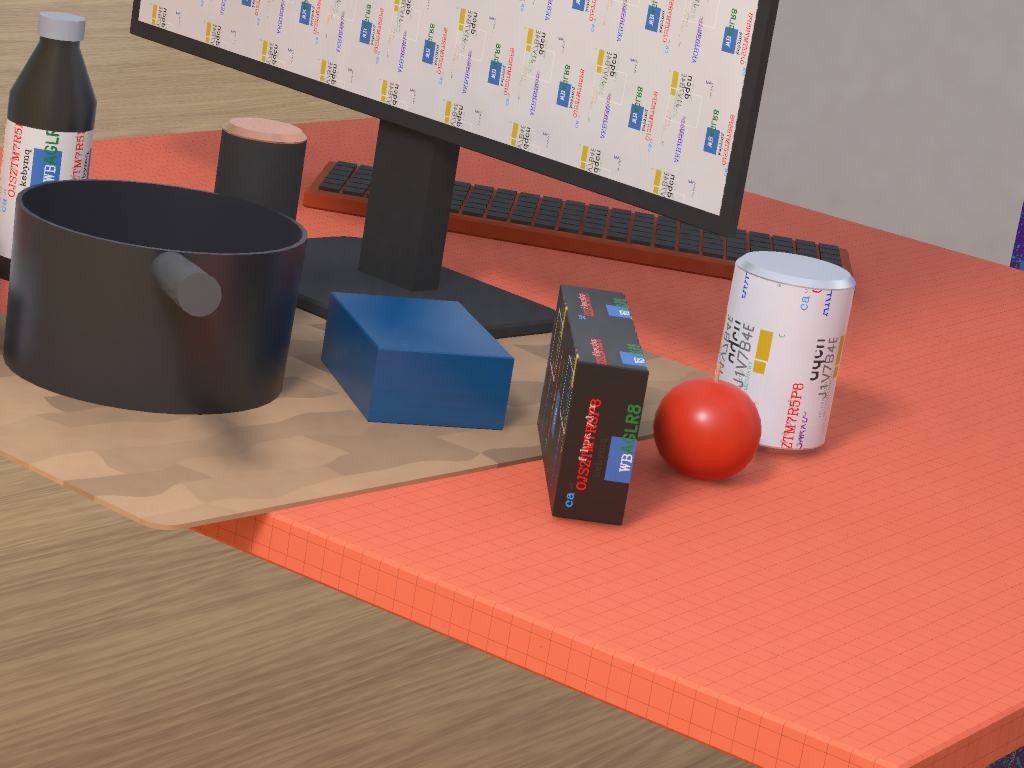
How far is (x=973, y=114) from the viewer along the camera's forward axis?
5.541 m

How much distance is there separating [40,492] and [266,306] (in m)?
2.004

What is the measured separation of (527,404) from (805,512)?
20.5cm

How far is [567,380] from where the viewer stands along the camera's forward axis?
1.481 m

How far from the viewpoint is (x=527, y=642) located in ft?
4.323

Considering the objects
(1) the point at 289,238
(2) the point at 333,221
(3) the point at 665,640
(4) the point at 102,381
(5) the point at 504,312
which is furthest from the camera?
(2) the point at 333,221

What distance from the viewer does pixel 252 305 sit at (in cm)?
153.6

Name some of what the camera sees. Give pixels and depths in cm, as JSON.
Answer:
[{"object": "monitor", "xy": [506, 97], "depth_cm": 176.2}, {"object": "box", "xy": [591, 405], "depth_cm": 144.5}]

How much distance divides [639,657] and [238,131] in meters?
0.527

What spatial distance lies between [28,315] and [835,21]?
4.390m

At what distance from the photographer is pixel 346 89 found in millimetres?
1864

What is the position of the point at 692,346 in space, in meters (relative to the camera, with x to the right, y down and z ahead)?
(0.125, -0.026, 1.882)

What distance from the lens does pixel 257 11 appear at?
6.298 ft

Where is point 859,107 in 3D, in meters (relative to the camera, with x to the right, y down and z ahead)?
(0.736, -0.586, 5.737)

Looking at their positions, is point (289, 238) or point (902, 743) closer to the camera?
point (902, 743)

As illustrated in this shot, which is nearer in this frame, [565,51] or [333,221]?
[565,51]

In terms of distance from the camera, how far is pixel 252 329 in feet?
5.060

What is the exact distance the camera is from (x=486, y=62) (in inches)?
69.75
